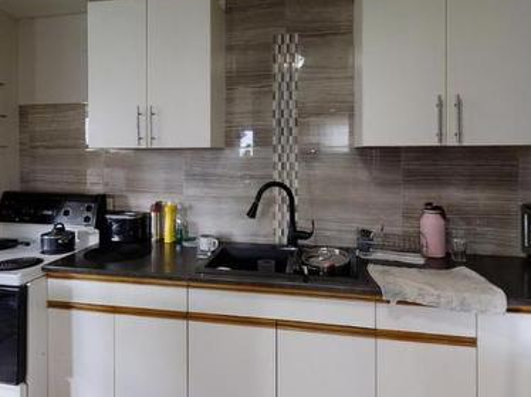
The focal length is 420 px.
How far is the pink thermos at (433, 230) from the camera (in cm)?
204.7
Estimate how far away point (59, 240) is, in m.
2.246
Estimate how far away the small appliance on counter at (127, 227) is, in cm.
241.0
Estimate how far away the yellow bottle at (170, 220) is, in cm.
239.8
